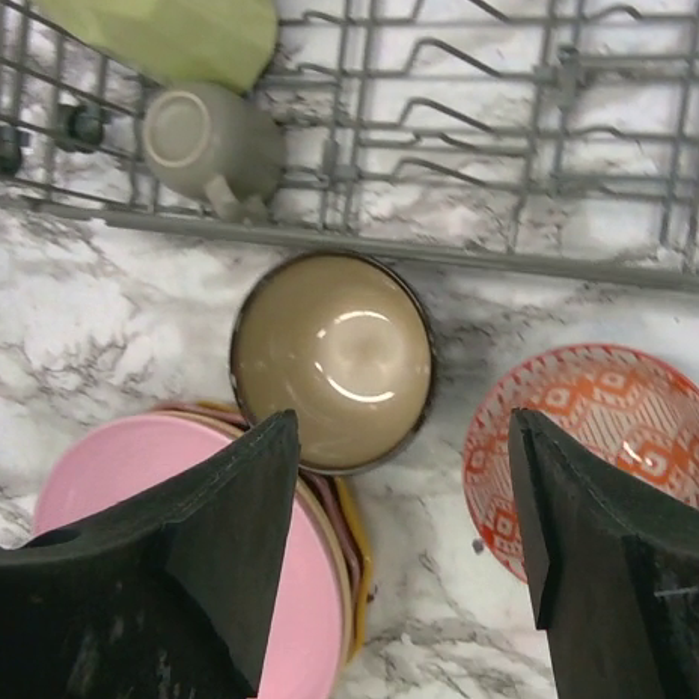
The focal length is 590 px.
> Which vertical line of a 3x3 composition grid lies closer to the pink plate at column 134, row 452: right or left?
left
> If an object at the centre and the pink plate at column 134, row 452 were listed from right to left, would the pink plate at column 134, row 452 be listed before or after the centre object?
after
